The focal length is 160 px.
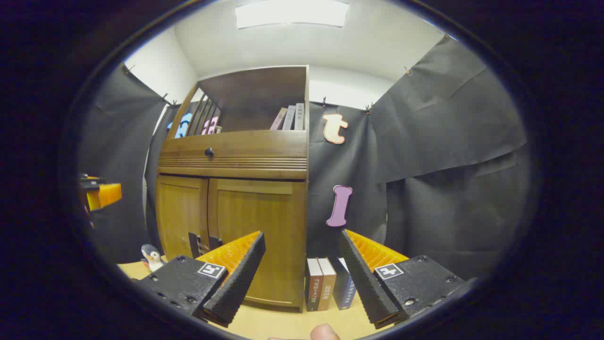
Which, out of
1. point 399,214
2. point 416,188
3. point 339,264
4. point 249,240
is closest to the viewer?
point 249,240

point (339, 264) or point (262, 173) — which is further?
point (339, 264)

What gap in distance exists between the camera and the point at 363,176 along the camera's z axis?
103.6cm

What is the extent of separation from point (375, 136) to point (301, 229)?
1042mm

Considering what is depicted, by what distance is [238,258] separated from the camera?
8.9cm

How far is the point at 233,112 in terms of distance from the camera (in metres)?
0.790

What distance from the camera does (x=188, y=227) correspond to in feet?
1.129

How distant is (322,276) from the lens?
0.357m

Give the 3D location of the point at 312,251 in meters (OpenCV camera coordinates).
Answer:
(0.069, 0.634, 0.942)

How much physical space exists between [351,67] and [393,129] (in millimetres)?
1137

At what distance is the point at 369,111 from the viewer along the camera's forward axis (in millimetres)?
1155

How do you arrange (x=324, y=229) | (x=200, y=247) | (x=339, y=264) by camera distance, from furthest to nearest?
(x=324, y=229) > (x=339, y=264) > (x=200, y=247)

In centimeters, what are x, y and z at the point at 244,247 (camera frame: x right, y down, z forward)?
(-5.0, 7.2, 10.8)

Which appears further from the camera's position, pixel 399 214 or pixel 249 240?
pixel 399 214

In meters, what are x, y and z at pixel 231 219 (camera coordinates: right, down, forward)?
(-0.190, 0.141, 0.355)

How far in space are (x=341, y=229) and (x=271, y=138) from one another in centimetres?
87.8

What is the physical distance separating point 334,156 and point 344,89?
2.724 ft

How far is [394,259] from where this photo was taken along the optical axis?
0.261 ft

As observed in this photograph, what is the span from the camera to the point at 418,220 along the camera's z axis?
529 mm

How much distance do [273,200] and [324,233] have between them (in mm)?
756

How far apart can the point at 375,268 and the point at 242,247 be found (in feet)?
0.343

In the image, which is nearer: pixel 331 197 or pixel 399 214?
pixel 399 214

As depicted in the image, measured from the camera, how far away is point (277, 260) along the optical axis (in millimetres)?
339
